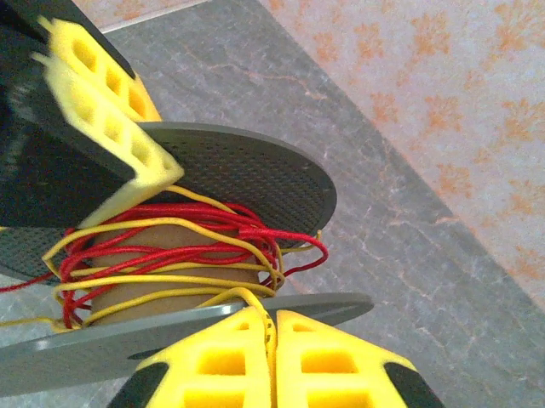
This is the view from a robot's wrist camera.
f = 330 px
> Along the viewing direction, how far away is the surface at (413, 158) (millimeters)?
493mm, roughly.
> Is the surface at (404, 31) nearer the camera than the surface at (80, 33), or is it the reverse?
The surface at (80, 33) is the nearer one.
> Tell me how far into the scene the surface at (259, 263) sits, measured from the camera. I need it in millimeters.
171mm from the camera.
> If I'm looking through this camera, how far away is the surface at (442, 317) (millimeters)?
407mm or so.
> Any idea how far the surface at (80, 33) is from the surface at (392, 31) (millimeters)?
Somewhere around 418mm.
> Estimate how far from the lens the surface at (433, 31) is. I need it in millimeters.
Its depth is about 379mm.
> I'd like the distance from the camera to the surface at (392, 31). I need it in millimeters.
The surface at (392, 31) sits about 422mm away.
